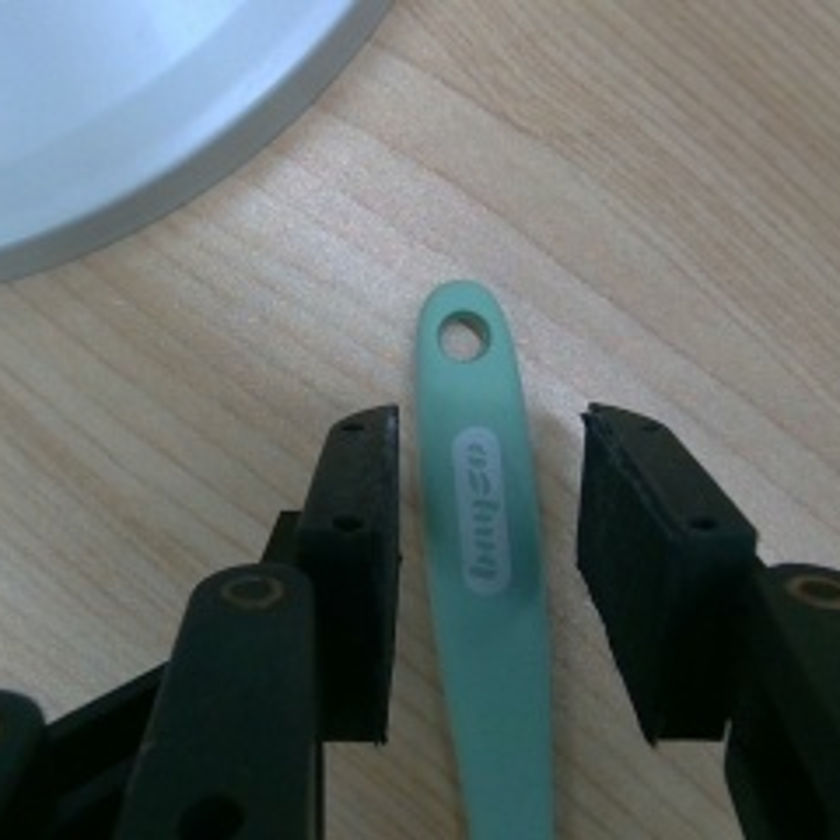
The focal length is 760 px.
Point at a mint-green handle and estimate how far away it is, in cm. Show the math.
Pixel: (477, 498)
Opposite edges: (428, 565), (536, 556)
Apparent size = √((536 − 428)² + (565 − 556)²) = 108 px
Real size ≈ 1.7 cm
Distance from the camera = focal length × real size / apparent size = 760 × 1.7 / 108 = 12.0 cm
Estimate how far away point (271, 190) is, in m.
0.123
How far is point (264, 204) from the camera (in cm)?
12.3
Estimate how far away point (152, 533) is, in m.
0.121
